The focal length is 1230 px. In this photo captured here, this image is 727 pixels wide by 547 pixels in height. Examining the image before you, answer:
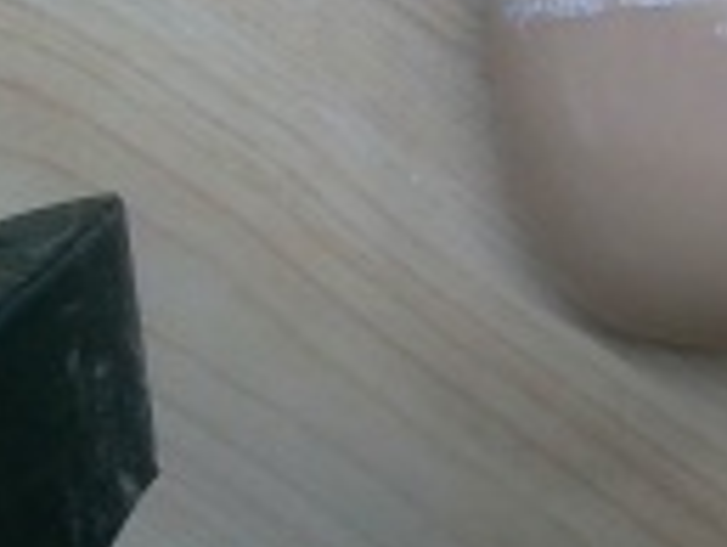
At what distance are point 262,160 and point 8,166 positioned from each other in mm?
32

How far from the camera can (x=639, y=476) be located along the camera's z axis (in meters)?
0.15

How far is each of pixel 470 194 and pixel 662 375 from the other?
0.03 metres

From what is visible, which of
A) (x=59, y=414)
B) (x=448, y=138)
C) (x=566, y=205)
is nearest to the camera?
(x=59, y=414)

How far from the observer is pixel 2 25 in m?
0.17

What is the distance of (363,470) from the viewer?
15.8cm

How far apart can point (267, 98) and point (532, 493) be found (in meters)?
0.06

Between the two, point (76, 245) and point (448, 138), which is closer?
point (76, 245)

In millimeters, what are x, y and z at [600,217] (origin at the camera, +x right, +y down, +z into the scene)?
(26, -6, 130)

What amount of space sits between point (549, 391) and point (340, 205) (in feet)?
0.12

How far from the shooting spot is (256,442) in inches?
6.31

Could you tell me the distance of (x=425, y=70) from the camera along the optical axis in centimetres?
15.5

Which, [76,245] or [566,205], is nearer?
[76,245]

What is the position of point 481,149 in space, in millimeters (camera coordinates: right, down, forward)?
(15, -16, 154)

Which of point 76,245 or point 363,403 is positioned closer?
point 76,245

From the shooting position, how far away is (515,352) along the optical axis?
15.4cm

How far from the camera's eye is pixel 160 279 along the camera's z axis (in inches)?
6.37

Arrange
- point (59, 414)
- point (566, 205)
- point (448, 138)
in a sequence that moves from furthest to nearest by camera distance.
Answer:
point (448, 138), point (566, 205), point (59, 414)

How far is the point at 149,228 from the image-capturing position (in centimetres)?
16.2

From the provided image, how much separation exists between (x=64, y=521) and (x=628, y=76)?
0.07 meters

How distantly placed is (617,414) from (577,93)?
4.5 cm

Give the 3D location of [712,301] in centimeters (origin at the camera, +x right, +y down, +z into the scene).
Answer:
(3.8, 0.3, 13.0)

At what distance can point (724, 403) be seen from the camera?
5.88 inches
